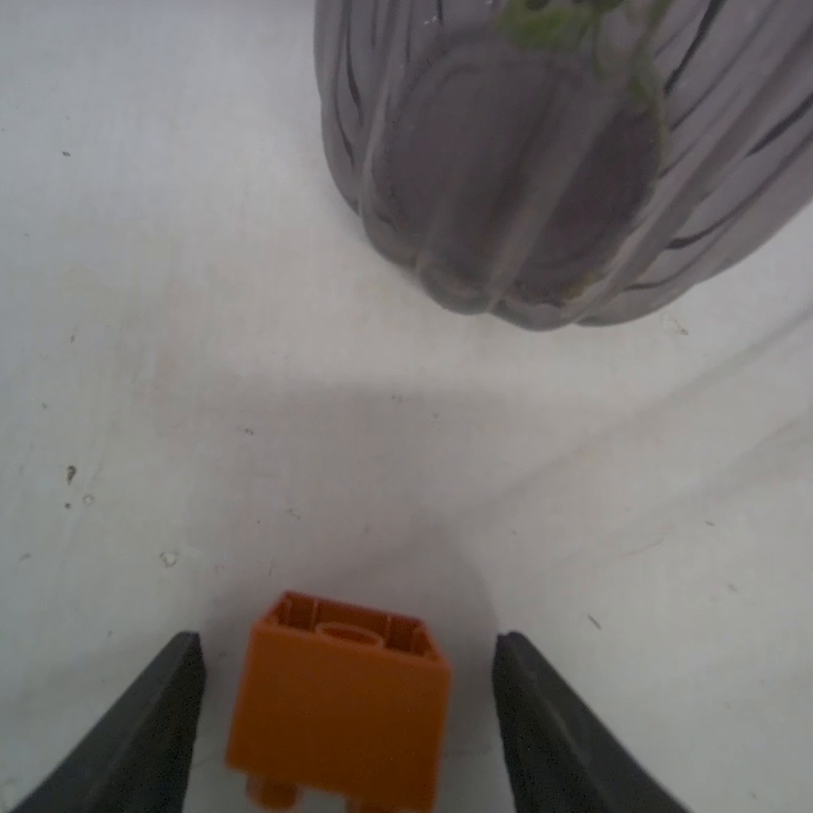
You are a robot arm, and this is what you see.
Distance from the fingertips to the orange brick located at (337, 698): 1 inch.
